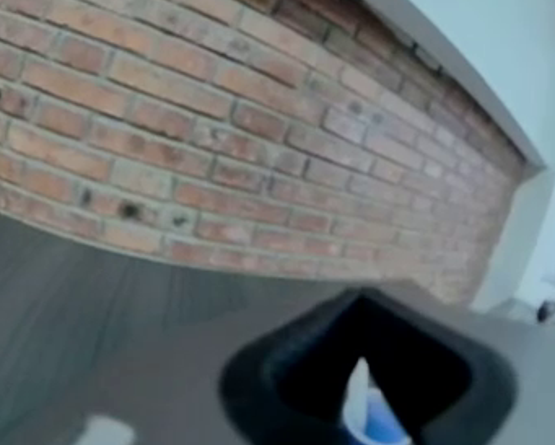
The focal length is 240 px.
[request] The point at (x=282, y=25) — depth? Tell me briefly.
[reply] The camera is 38 cm from the point at (x=282, y=25).
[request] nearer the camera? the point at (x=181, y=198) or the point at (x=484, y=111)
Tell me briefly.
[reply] The nearer one is the point at (x=181, y=198).
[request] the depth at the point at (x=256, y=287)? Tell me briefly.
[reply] 51 cm, roughly.
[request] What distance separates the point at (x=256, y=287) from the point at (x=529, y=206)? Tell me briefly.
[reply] That's roughly 125 cm.
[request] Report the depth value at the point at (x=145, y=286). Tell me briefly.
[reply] Estimated at 42 cm.
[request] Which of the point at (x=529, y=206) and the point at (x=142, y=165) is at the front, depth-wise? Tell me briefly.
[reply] Going with the point at (x=142, y=165).
